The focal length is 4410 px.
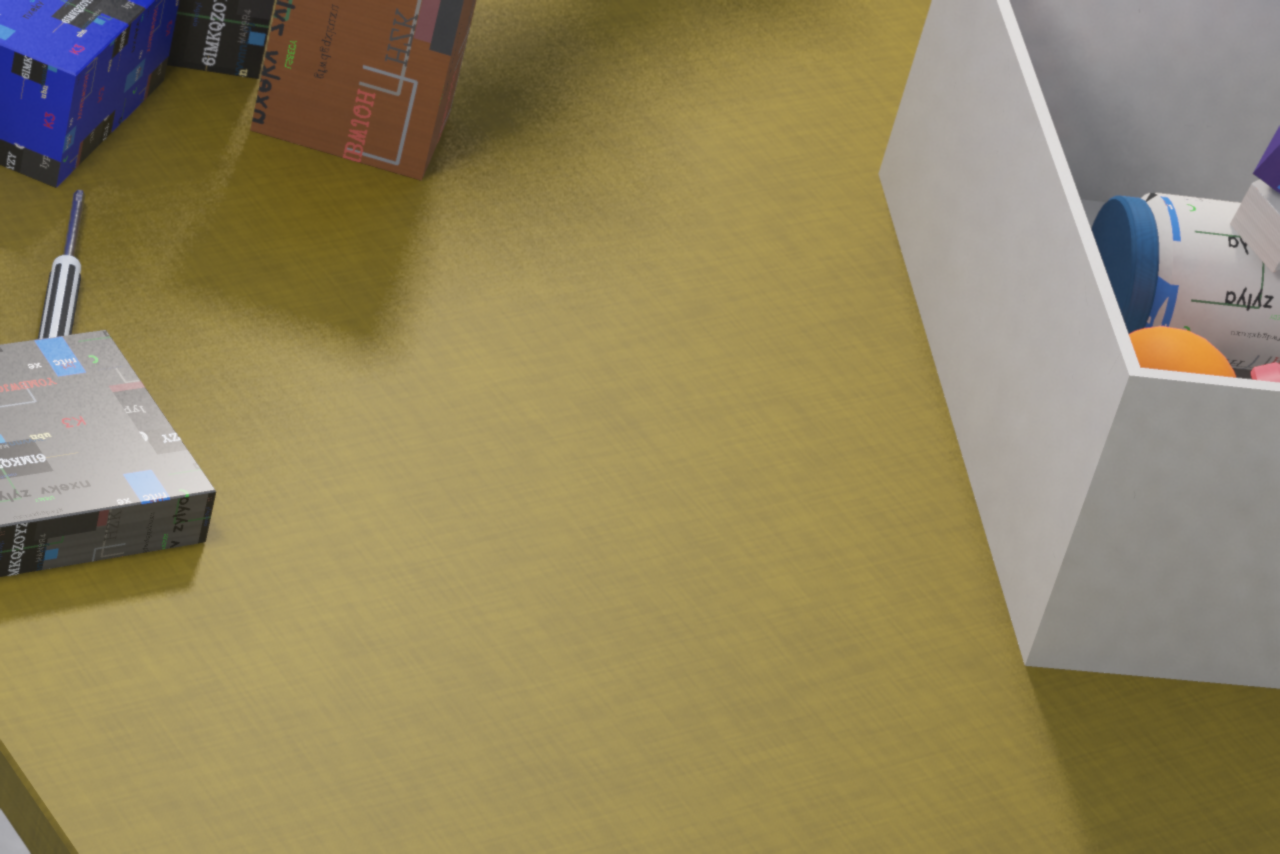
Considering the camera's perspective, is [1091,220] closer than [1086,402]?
No

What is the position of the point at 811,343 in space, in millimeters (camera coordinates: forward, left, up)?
(2211, -86, 42)

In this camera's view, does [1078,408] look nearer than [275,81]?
Yes

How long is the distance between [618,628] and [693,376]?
0.209m

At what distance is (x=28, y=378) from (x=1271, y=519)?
567mm

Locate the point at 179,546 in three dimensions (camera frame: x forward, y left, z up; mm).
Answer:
(1971, 206, -53)

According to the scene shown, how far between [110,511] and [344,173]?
14.01 inches

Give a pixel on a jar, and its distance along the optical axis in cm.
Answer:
(1190, 274), 220.7 cm

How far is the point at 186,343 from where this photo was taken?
2094 mm

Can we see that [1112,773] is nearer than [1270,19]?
Yes

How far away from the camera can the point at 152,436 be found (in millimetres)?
1981

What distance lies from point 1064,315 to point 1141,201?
21.3cm

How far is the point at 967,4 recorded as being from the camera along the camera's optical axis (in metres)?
2.228

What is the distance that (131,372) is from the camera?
201.5cm

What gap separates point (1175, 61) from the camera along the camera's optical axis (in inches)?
91.51

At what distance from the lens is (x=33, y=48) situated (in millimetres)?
2141

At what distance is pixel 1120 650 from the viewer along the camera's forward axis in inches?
80.42

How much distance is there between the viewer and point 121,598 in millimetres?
1935
